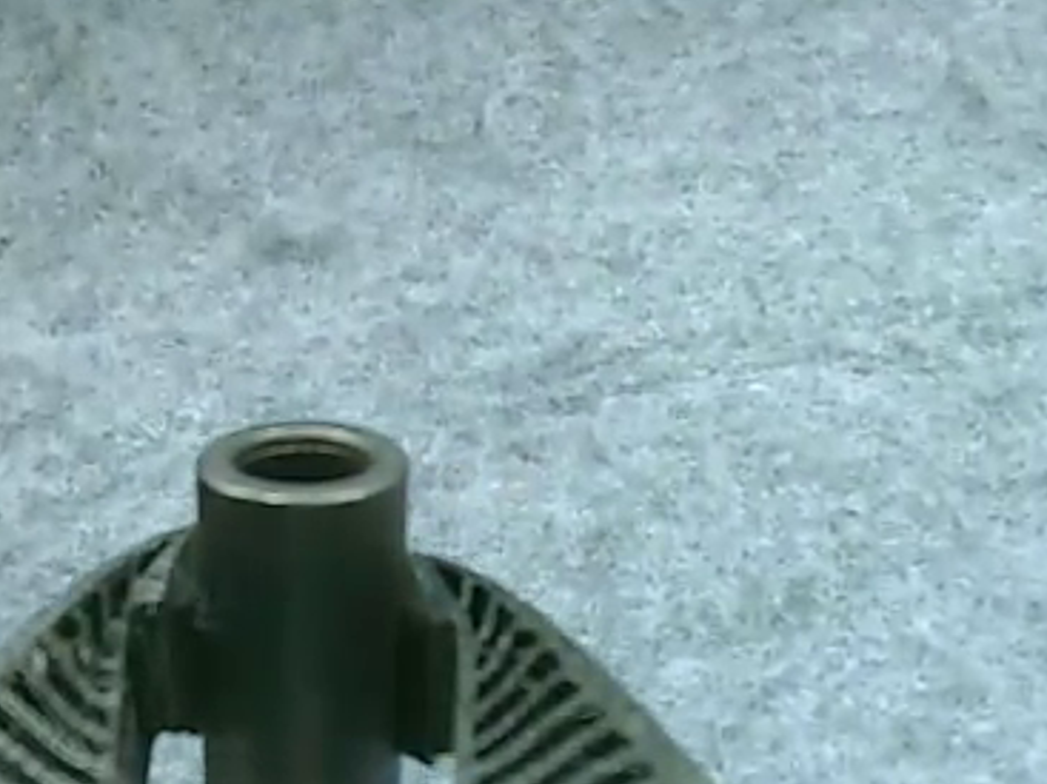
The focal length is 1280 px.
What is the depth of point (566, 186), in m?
0.23
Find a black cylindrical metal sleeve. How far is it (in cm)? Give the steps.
Location: (298, 548)
Edge pixels: (205, 650), (401, 635)
Size in the image = √((401 − 205)² + (650 − 635)²) = 197 px
Physical size ≈ 1.7 cm
Distance from the camera = focal length × physical size / size in the image = 1280 × 1.7 / 197 = 11.0 cm
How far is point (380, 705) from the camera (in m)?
0.12
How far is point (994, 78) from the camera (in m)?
0.24
